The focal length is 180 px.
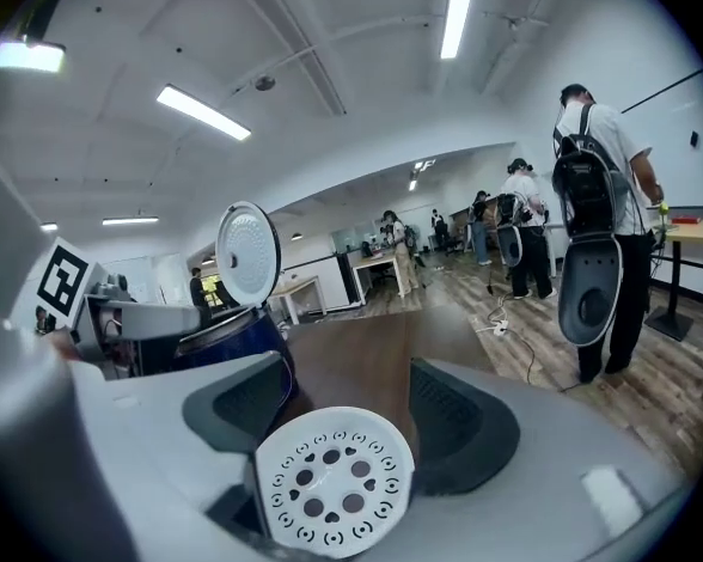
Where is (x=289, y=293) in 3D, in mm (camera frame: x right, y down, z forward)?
(-819, 172, 2326)

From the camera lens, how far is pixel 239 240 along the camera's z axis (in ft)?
1.380

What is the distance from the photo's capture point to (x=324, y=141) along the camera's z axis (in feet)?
8.440

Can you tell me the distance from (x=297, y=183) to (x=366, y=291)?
97.76 inches

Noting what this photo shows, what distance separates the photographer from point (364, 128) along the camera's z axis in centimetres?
239.2

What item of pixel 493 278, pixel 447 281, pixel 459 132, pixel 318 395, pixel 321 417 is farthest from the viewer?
pixel 447 281

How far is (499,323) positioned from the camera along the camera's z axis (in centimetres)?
142.4

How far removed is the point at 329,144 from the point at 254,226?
3.091m

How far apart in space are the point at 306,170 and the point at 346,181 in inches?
30.14

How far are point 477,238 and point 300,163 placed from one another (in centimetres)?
381.6

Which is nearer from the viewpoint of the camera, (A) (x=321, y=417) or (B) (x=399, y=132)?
(A) (x=321, y=417)

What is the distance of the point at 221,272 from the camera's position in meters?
0.469

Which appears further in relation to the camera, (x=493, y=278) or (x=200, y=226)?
(x=200, y=226)

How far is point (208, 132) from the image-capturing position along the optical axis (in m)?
1.953

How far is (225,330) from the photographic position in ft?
0.851

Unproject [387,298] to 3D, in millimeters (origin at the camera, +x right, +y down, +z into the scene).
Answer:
(675, 324, 3304)

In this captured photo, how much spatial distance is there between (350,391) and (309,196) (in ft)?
10.384

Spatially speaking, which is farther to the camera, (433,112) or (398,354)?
(433,112)

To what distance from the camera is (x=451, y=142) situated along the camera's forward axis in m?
2.156

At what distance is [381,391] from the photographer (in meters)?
0.339

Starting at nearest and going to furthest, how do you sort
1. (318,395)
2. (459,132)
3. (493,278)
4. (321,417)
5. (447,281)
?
(321,417) → (318,395) → (459,132) → (493,278) → (447,281)

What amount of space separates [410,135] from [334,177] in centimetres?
142.0

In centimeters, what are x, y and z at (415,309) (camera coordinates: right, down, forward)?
(93.0, 41.3, 254.5)
